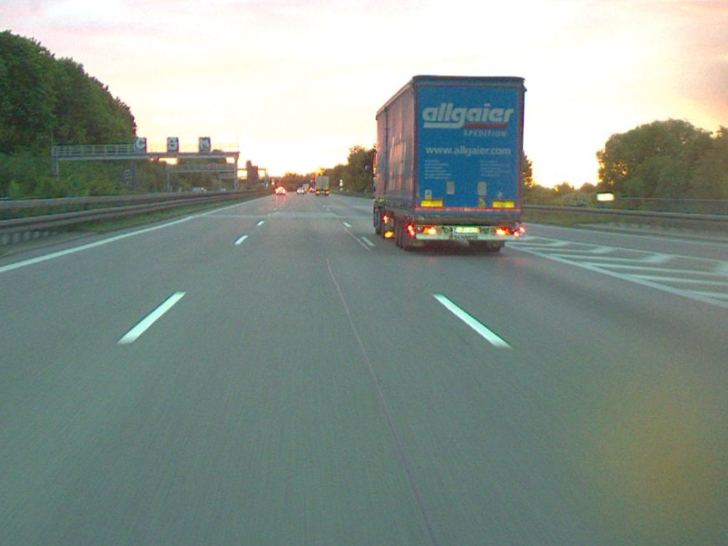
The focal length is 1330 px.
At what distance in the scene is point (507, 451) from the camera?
25.7ft

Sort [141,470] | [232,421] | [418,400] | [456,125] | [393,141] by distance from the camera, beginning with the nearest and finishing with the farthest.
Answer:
[141,470]
[232,421]
[418,400]
[456,125]
[393,141]

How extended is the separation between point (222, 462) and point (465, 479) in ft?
4.47

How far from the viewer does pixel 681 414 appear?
30.0 ft

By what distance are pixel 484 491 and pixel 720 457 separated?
1.65 meters

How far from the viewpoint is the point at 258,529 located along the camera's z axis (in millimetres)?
5992

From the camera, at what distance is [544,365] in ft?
37.9

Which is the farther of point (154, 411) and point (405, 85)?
point (405, 85)

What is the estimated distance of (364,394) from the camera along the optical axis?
391 inches

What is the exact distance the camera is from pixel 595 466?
7.43 meters

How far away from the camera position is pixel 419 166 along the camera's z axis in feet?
96.4

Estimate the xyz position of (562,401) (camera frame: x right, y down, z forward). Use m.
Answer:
(1.44, 0.88, 9.73)

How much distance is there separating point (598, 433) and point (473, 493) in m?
2.03

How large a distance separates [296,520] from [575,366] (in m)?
5.79

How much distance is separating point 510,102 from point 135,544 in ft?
81.0

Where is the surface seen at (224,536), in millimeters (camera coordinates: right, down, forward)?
(-617, 1107, 5930)

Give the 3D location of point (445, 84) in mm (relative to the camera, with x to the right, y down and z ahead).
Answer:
(1829, -4049, 29625)

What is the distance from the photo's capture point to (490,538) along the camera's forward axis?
5.90m

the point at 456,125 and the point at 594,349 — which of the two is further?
the point at 456,125

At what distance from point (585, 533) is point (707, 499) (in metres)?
1.00

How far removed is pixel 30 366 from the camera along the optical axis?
11.2 metres

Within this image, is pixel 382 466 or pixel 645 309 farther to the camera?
pixel 645 309

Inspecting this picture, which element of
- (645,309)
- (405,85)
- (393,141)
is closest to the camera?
(645,309)
